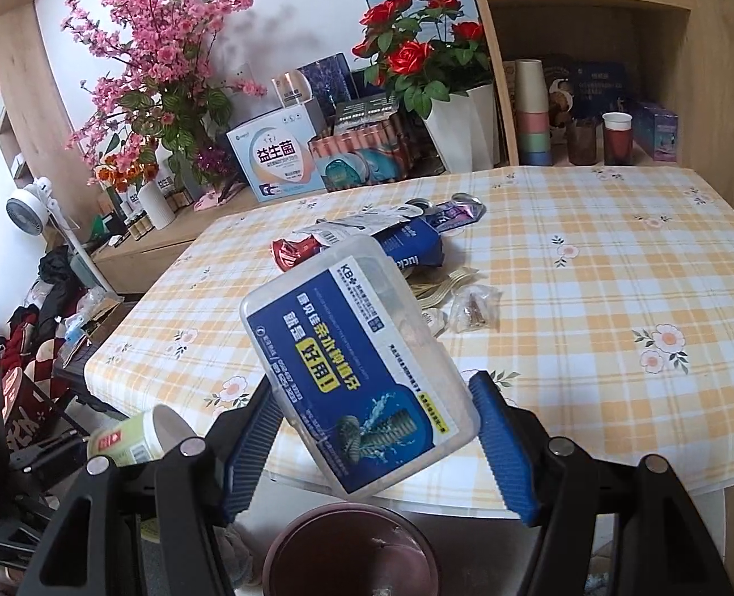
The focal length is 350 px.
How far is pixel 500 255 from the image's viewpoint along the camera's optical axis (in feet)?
1.390

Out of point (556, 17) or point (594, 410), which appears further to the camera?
point (556, 17)

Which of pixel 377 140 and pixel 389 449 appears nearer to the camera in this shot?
pixel 389 449

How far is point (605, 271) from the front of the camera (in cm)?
34.3

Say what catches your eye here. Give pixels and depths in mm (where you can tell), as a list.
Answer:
- blue label [355, 365]: 104 mm
- fan [32, 212]
- cup [134, 436]: 155 mm

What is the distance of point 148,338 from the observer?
0.543m

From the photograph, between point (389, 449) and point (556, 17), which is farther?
point (556, 17)

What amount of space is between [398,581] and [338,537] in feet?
0.583

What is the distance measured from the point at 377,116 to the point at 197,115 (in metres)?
0.718

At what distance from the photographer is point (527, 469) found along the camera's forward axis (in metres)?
0.069

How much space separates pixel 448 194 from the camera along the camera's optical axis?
594 millimetres

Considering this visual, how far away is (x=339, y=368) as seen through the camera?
10.4cm

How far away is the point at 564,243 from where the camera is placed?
1.320ft

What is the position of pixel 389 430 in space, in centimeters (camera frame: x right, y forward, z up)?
(0.7, 9.9, -4.0)

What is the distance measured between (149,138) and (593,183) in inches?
54.65

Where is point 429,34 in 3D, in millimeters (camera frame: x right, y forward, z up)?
(130, 583, 562)

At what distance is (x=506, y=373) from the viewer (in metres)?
0.297

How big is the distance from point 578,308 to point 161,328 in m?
0.641
